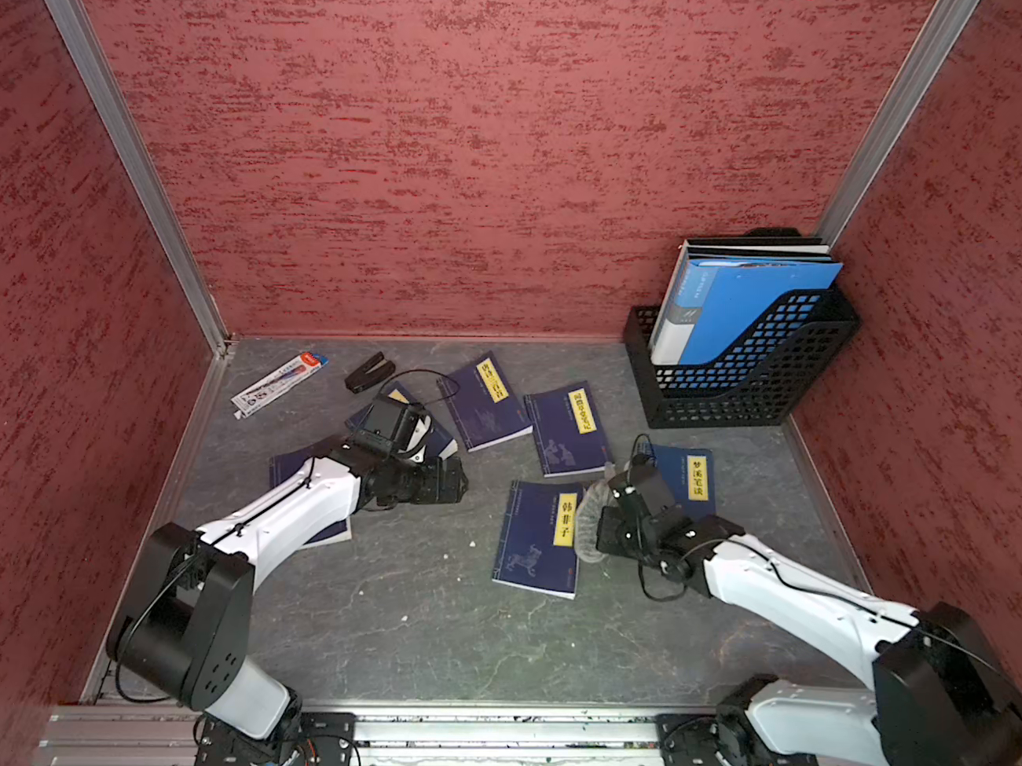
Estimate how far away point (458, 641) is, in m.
0.845
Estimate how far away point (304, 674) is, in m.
0.817
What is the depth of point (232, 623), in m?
0.453
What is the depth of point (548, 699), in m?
0.795
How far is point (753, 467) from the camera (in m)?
1.043
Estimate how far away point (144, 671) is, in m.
0.453
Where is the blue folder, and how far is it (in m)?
(707, 305), 0.958 m
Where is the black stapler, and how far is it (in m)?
(380, 367), 1.159 m
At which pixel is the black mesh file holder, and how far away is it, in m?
(731, 376), 1.099 m
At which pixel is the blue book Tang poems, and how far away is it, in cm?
(488, 413), 109.9 cm
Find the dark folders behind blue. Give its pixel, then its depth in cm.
(699, 247), 95.4 cm
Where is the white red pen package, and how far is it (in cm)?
(300, 366), 116.7 cm
